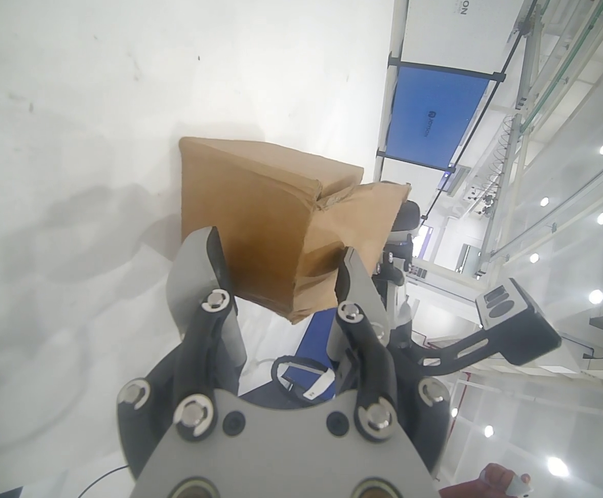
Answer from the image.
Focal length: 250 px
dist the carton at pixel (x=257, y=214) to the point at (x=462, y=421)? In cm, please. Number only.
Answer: 862.4
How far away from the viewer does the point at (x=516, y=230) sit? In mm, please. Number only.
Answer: 5887
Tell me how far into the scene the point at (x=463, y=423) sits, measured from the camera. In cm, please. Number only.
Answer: 605.5
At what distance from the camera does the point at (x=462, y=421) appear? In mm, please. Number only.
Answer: 6145
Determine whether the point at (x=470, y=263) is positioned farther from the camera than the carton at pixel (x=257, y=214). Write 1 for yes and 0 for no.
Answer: 1
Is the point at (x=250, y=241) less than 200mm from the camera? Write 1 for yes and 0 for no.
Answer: 1
